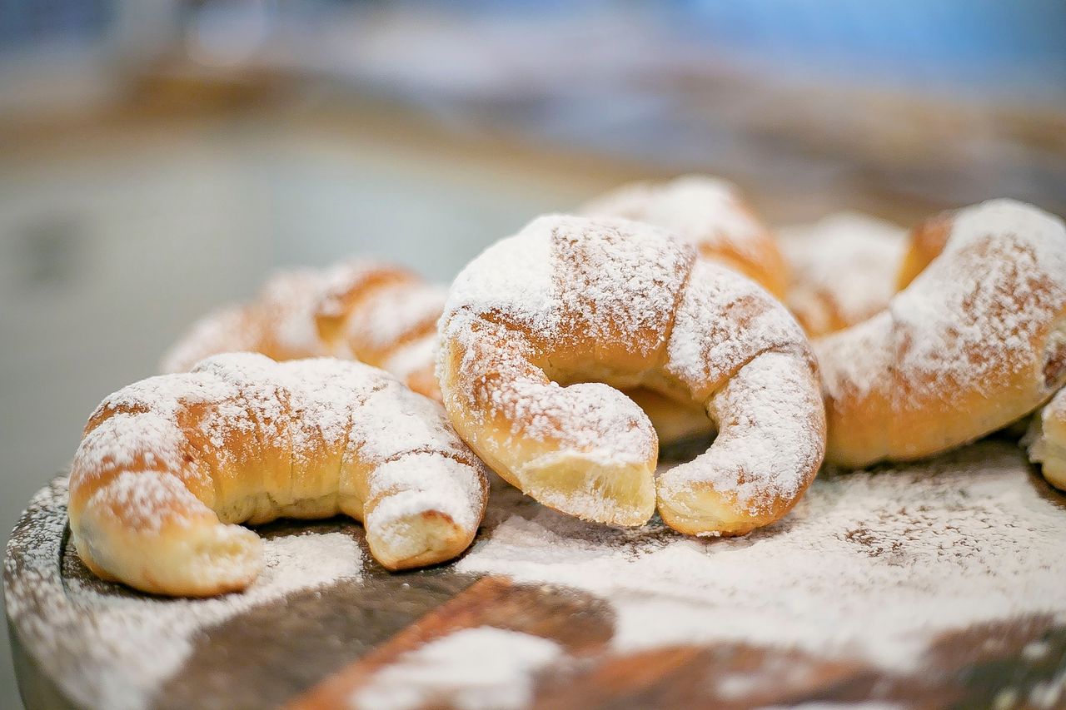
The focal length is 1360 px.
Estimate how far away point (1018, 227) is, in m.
0.427
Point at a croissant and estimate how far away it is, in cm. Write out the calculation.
Position in the image: (265, 471)
Endpoints: (72, 484), (472, 455)
Size in the image = √((472 - 72)² + (484 - 455)²) = 401 px
True size ≈ 11.0 cm
Distance from the camera = focal length · true size / size in the image = 1360 · 11.0 / 401 = 37.3 cm
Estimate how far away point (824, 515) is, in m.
0.398
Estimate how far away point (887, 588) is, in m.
0.360
